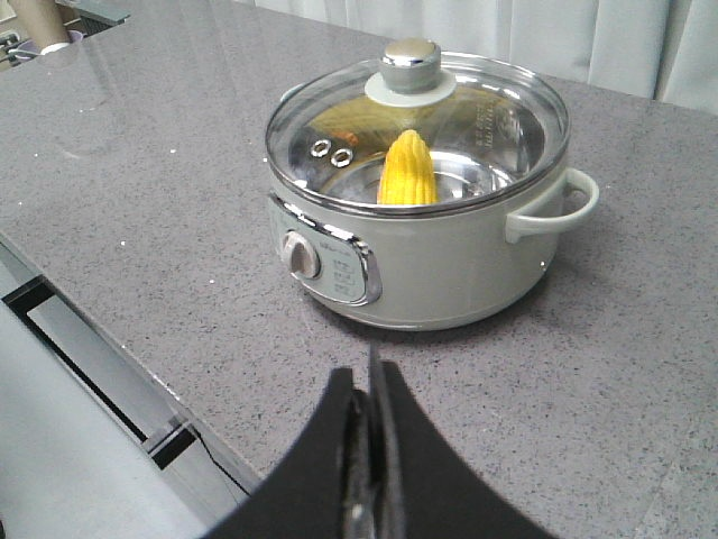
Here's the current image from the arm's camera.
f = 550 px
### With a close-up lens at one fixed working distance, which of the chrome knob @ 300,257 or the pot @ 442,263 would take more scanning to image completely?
the pot

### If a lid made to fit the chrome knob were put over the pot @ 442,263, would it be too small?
yes

